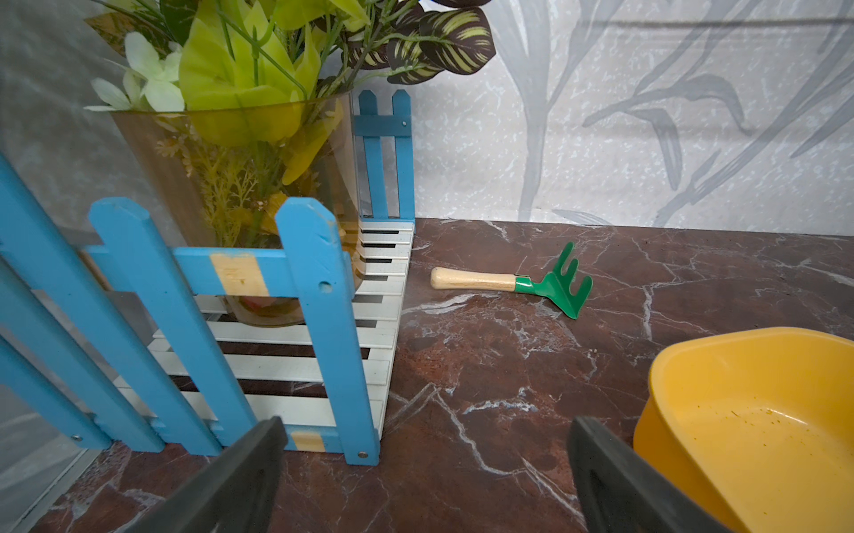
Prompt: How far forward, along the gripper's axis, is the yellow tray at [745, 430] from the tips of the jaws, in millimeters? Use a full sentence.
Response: The fingertips would come level with the yellow tray at [745, 430] after a forward move of 71 millimeters.

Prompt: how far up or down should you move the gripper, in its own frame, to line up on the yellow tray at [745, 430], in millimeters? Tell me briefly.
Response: Move 98 millimeters down.

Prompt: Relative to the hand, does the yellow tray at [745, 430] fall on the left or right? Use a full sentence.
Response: Aligning the TCP with the yellow tray at [745, 430] requires a shift to the right.

